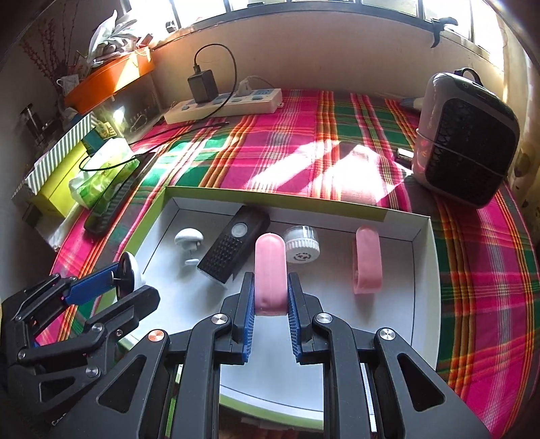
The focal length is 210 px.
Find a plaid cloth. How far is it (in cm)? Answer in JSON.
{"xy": [290, 141], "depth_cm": 25.4}
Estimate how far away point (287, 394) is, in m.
0.103
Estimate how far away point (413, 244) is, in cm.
14.3
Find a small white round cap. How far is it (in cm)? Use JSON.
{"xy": [301, 243], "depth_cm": 13.7}
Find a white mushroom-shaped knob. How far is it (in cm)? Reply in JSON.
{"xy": [189, 240], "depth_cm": 16.2}
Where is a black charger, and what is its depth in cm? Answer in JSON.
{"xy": [201, 86], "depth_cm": 32.0}
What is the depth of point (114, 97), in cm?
30.8
